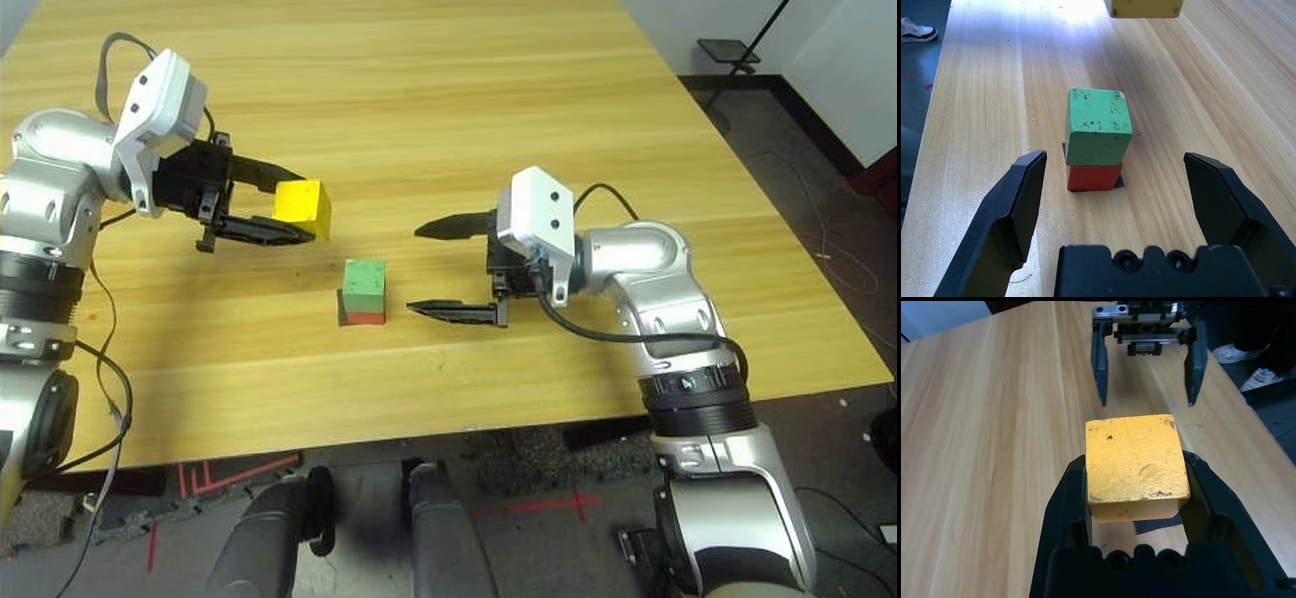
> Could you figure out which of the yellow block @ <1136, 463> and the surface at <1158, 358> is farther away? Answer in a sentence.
As for the yellow block @ <1136, 463> and the surface at <1158, 358>, the farther away is the surface at <1158, 358>.
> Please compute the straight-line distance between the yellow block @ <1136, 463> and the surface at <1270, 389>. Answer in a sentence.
The distance from the yellow block @ <1136, 463> to the surface at <1270, 389> is 132.9 cm.
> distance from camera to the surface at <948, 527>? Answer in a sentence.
The surface at <948, 527> has a depth from the camera of 29.4 cm.
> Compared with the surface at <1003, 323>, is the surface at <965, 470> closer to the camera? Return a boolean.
true
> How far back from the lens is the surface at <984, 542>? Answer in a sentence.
In this image, the depth of the surface at <984, 542> is roughly 27.4 cm.
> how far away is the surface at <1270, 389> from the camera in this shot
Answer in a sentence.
The surface at <1270, 389> has a depth from the camera of 113.1 cm.
